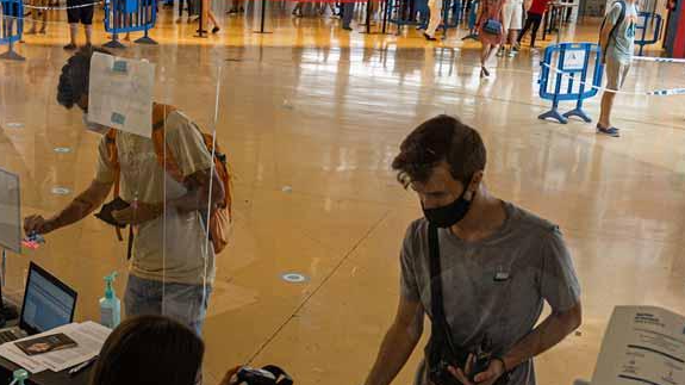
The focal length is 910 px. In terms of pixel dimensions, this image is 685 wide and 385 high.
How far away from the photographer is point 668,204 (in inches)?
212

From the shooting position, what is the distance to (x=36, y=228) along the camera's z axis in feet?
11.7

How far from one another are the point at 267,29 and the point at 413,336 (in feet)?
56.6

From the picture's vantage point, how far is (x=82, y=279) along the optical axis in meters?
3.99

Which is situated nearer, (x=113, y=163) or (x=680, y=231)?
(x=113, y=163)

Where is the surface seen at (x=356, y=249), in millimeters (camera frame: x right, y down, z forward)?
(91, 391, 6175)

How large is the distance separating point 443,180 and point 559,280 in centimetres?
38

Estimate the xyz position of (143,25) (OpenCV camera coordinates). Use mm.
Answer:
(-3182, -2656, 14412)

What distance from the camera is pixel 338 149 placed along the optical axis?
29.8ft

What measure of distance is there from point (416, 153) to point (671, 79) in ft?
50.6

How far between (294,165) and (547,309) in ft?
19.9

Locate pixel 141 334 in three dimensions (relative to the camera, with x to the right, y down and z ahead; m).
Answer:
(-0.38, 0.27, 1.68)

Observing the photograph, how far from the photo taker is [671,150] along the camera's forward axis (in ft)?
24.6

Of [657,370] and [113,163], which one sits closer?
[657,370]

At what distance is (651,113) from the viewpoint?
11885 millimetres

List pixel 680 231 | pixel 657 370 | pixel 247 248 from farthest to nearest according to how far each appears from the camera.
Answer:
pixel 247 248
pixel 680 231
pixel 657 370

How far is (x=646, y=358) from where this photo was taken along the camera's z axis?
6.36 feet

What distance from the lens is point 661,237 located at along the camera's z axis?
4.84 meters

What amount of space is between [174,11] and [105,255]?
17025 millimetres

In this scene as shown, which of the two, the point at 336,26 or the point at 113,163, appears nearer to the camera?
the point at 113,163

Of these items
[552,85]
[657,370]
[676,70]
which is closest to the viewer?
[657,370]

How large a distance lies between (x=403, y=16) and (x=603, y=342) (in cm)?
1976

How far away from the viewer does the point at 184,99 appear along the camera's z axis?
3.82 metres
